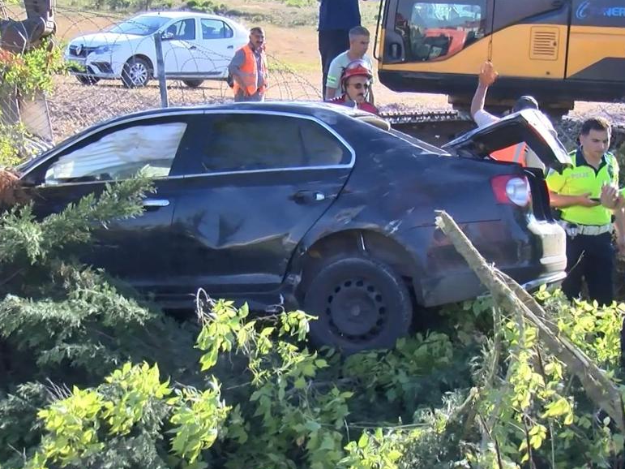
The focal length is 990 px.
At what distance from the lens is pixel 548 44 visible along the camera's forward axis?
439 inches

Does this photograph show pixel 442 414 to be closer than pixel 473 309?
Yes

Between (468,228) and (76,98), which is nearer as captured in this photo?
(468,228)

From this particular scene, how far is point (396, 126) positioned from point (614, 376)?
464cm

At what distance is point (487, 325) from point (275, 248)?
1381 mm

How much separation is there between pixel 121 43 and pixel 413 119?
9.12 m

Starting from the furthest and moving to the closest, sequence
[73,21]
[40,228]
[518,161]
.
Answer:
[73,21] → [518,161] → [40,228]

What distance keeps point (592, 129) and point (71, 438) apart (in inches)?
174

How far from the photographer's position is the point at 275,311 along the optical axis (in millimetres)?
5865

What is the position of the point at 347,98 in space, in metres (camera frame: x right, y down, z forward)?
(0.29, -1.13, 8.27)

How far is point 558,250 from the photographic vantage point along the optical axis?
6098mm

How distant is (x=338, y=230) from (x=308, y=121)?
74 centimetres

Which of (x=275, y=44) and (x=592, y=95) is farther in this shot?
(x=275, y=44)

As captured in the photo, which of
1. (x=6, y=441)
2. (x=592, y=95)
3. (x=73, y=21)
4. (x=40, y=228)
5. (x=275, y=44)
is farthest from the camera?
(x=275, y=44)

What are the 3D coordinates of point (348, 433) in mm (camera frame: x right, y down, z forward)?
(163, 907, 4526)

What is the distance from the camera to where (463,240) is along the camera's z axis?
11.8 feet

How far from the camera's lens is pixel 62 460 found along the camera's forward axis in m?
3.74

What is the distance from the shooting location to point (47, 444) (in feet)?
11.9

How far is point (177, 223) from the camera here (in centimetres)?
611

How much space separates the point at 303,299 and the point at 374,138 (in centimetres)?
106

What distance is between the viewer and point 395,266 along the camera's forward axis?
5.88m

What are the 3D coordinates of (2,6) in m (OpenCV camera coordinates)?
(-1.80, -1.32, 5.79)

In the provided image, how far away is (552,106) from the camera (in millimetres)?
11830
